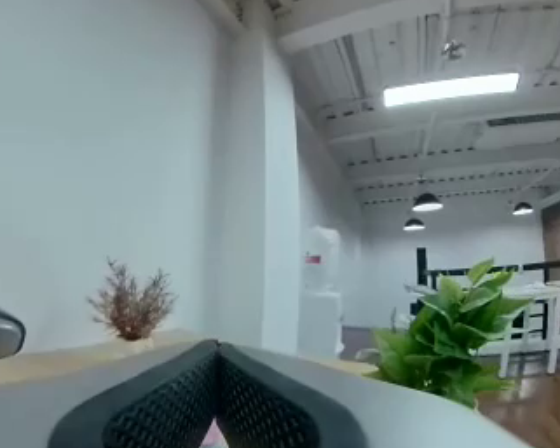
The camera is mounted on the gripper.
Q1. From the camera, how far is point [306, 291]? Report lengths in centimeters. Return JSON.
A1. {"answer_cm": 181.6}

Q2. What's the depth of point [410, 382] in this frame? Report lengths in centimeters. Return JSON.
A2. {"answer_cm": 29.7}

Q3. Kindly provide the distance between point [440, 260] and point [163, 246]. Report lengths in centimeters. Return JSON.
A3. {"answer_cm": 451.4}

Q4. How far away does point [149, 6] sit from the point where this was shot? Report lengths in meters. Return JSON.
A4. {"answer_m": 0.881}

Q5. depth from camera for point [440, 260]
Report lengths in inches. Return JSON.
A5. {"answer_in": 165.5}

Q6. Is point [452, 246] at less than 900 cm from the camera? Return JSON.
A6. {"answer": true}

